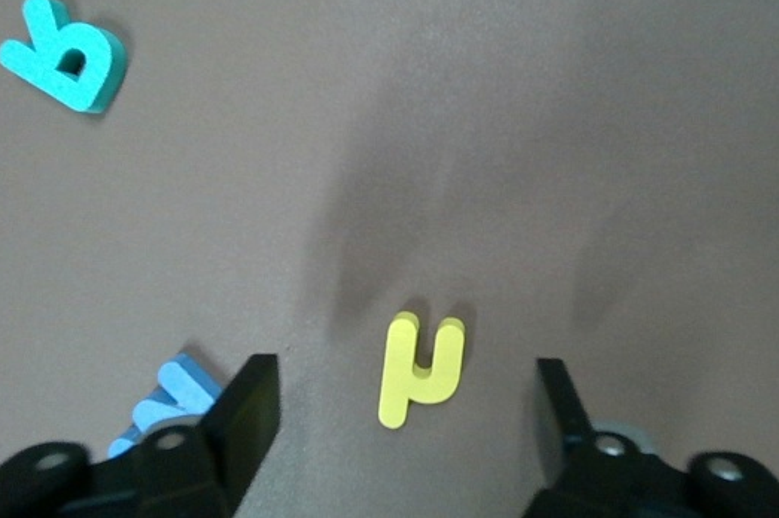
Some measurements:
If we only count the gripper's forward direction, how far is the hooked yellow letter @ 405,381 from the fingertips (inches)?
0.4 inches
